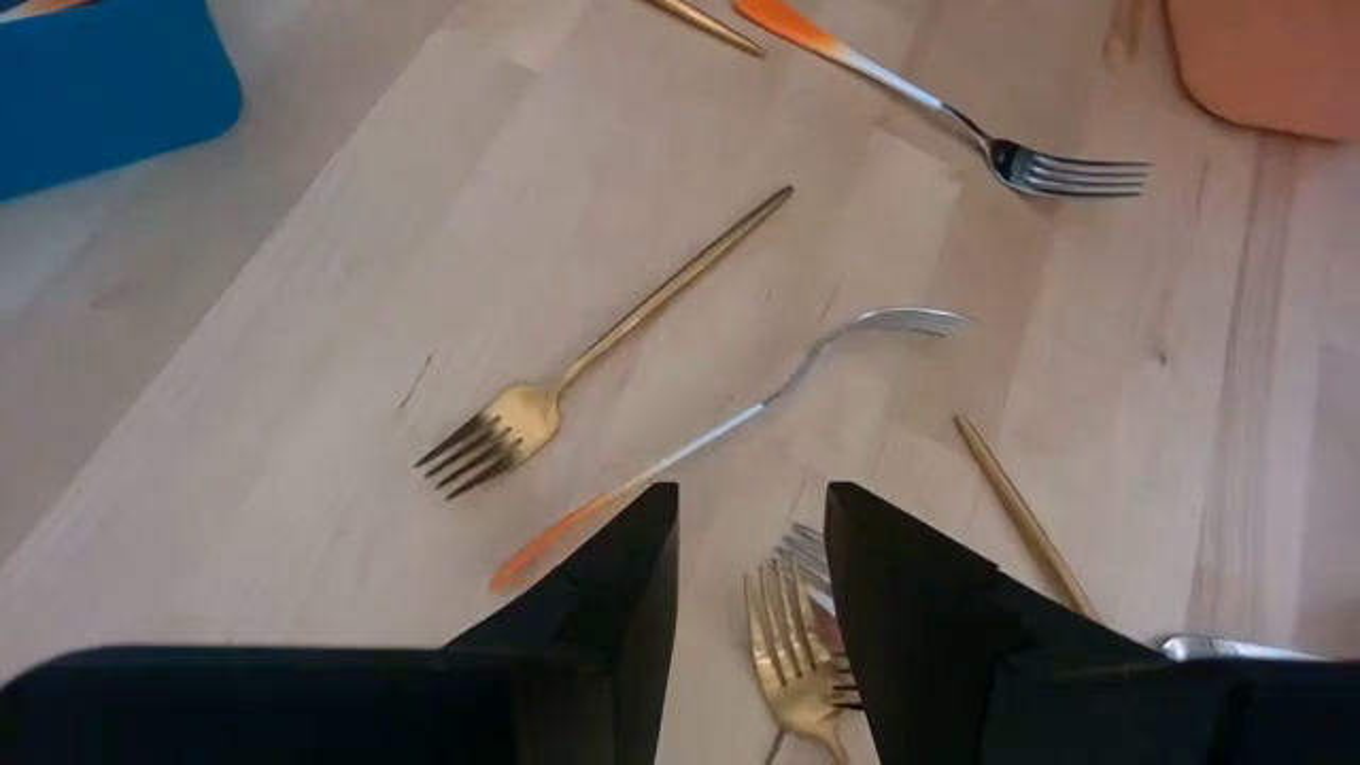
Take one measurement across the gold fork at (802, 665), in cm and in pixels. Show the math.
True size ≈ 2.6 cm
Edge pixels: (761, 686), (830, 652)
Apparent size = √((830 − 761)² + (686 − 652)²) = 77 px
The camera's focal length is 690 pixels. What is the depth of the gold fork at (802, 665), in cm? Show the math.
Distance = focal length × true size ÷ apparent size = 690 × 2.6 ÷ 77 = 23.3 cm
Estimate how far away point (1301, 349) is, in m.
0.32
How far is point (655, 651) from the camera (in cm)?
7.9
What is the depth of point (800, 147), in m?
0.30
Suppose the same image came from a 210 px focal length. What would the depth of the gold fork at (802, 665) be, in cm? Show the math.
Distance = focal length × true size ÷ apparent size = 210 × 2.6 ÷ 77 = 7.1 cm
